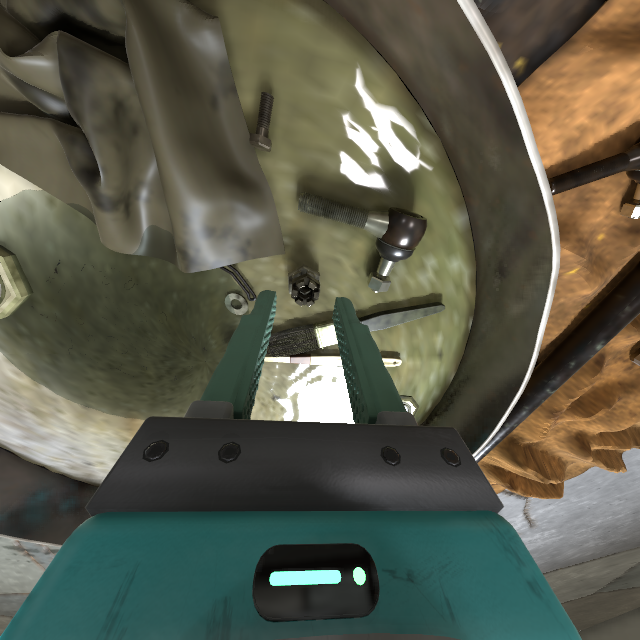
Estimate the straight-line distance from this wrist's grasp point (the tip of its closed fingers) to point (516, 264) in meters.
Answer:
0.161

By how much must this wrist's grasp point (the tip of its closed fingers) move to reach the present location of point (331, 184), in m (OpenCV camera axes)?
(0.019, -0.089, 0.007)

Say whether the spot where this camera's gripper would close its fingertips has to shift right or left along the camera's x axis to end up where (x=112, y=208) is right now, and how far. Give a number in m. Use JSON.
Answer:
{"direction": "left", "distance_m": 0.121}

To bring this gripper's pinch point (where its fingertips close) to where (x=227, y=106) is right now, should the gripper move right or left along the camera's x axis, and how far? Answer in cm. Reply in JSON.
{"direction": "left", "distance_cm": 4.7}

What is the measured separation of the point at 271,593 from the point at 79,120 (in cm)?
19.5

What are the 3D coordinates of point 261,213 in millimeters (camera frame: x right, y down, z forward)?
(-43, -79, 176)

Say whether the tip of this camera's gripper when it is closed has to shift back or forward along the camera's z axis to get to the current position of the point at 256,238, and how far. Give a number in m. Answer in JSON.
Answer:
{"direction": "forward", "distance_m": 0.020}

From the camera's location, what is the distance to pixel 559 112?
171 millimetres

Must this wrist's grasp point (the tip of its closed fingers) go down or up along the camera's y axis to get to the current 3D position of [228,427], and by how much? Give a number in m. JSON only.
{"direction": "down", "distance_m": 0.037}

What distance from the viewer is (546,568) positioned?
0.707 metres

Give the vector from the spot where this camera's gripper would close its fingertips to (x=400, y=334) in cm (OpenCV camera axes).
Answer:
(9.3, 2.6, 7.7)

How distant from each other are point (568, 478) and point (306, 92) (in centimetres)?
69.4

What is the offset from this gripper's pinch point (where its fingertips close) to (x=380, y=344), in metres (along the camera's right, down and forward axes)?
(0.074, 0.036, 0.081)

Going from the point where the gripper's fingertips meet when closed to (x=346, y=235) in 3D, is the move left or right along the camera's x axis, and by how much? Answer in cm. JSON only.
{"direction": "right", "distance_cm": 3.2}

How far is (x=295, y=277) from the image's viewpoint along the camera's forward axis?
19.1cm

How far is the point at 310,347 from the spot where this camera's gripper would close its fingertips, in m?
0.076

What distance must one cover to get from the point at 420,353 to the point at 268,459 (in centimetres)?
23.9

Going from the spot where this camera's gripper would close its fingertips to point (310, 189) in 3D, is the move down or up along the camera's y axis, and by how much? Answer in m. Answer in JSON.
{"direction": "up", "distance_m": 0.086}

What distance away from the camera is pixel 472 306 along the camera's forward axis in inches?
9.22

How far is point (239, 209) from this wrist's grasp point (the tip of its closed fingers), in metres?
0.082
